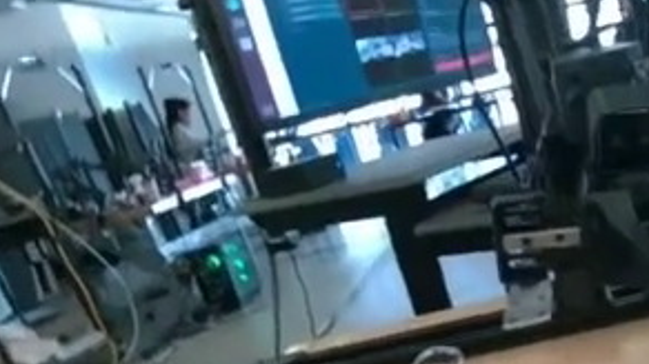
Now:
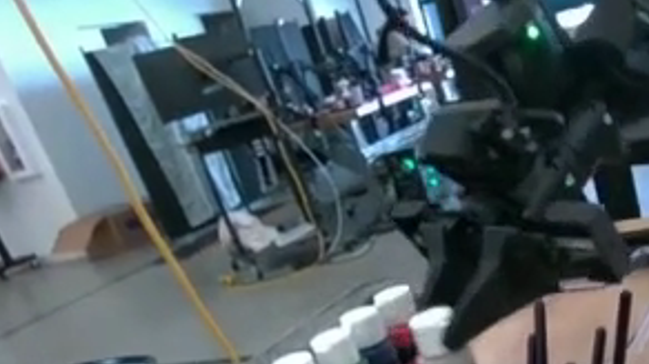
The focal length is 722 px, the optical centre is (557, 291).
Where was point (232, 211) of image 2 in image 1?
[0, 325]
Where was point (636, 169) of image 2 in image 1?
[443, 261]
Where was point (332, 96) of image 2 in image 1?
[122, 193]
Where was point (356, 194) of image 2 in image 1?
[155, 296]
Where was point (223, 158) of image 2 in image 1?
out of view
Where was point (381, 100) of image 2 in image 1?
[180, 196]
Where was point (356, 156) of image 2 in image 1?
[153, 255]
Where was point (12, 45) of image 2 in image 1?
out of view
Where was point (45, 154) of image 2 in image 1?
out of view
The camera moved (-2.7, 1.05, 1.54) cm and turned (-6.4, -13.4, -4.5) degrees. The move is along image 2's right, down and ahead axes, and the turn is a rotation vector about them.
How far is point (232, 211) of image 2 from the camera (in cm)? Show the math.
Match in image 1: (0, 325)
Lens distortion: too large to triangulate
Estimated depth ≈ 458.0 cm
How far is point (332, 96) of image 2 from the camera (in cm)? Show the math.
Match in image 1: (122, 193)
Lens distortion: small
Corrected for the turn = (122, 193) rotated by (6.4, 13.4, 4.5) degrees = (331, 98)
Parallax in y = 98 − 96 = 2 px, too small to triangulate
Estimated depth ≈ 479.7 cm
